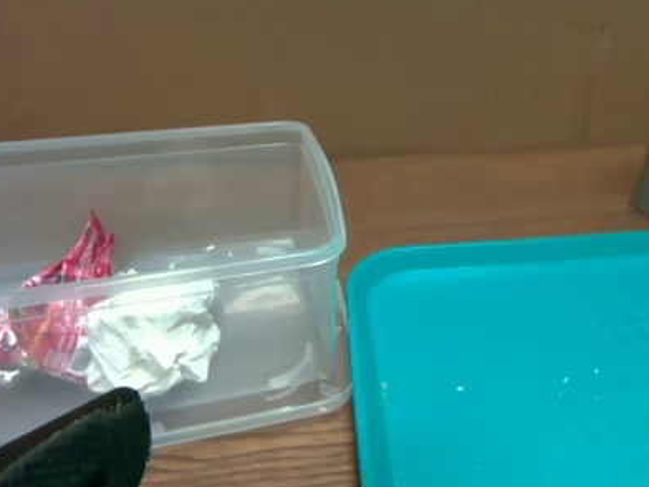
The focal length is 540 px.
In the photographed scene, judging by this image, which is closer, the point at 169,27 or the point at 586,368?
the point at 586,368

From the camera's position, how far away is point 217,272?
26.1 cm

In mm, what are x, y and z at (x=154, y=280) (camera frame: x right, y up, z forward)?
(-77, -17, 264)

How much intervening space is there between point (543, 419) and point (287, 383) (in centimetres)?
14.4

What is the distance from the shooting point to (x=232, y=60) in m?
0.573

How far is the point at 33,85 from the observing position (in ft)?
1.954

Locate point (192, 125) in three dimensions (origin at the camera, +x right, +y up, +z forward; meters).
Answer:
(-0.141, 0.130, 0.613)

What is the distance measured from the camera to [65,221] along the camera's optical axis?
0.419m

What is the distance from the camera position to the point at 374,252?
1.355 ft

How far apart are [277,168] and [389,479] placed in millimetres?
237

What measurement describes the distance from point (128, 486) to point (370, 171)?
0.514m

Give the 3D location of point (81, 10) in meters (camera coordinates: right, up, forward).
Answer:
(-0.232, 0.226, 0.553)

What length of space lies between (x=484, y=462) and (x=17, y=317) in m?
0.241

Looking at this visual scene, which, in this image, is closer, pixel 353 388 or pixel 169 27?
pixel 353 388

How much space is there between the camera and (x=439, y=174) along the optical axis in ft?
1.873

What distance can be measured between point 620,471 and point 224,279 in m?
0.220

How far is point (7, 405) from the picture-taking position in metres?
0.308

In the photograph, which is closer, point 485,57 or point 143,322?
point 143,322

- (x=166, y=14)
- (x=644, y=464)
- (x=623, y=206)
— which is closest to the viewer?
(x=644, y=464)

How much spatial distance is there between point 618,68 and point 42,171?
0.571 m

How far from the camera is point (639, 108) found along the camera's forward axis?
59.1cm

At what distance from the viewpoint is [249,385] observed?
29.6cm

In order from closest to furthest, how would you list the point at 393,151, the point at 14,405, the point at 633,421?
the point at 633,421, the point at 14,405, the point at 393,151
